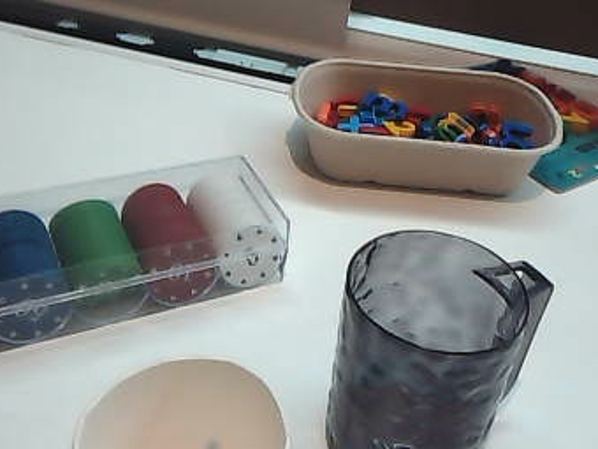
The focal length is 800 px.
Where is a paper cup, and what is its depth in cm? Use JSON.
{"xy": [143, 437], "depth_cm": 30.7}
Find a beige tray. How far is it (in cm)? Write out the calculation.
Location: (354, 157)
Opposite edges: (297, 115), (560, 140)
Apparent span = √((560 - 297)² + (140 - 115)²) = 264 px
Physical span ≈ 18.0 cm
Distance = focal length · physical span / apparent span = 800 · 18.0 / 264 = 54.5 cm
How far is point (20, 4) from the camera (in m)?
0.764
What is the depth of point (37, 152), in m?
0.557
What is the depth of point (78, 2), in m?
0.780
